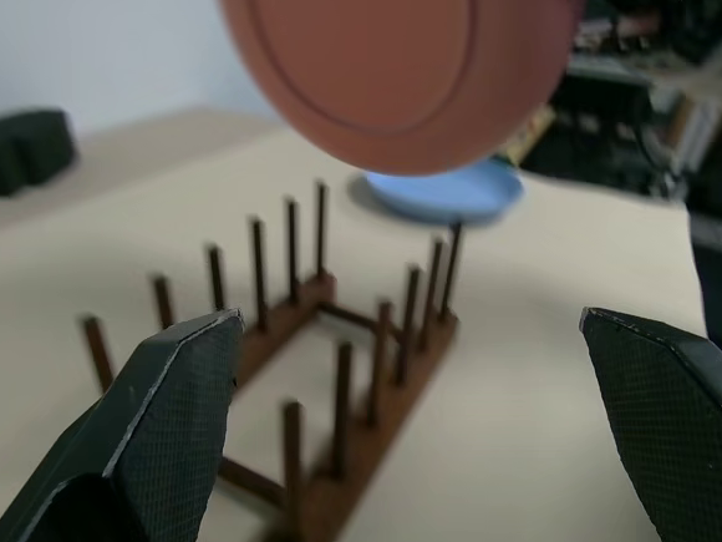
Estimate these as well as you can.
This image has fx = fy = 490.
**Question:** Hey, which is nearer the camera, the point at column 255, row 378 or the point at column 707, row 508?
Options: the point at column 255, row 378 | the point at column 707, row 508
**Answer:** the point at column 707, row 508

**Question:** How much distance separates the camera from the point at column 23, row 500?
Options: 1 in | 2 in
**Answer:** 2 in

**Question:** How much farther from the viewer is the point at column 344, row 533 than the point at column 644, row 500?
Options: 6 in | 4 in | 3 in | 8 in
**Answer:** 6 in

**Question:** How far into the scene is the point at column 652, row 406, counting from the camera?
Options: 6 in | 3 in
**Answer:** 3 in

**Question:** distance from camera to the point at column 280, row 369?
Options: 7 in | 12 in
**Answer:** 12 in

**Question:** What's the as-the-crow-flies distance from the point at column 652, row 406 to the point at column 344, row 533?
Options: 7 in | 19 in | 12 in
**Answer:** 7 in

**Question:** How long would a straight line from the point at column 255, row 378 to the point at column 23, row 500 be?
Options: 17 in | 29 in | 10 in
**Answer:** 10 in

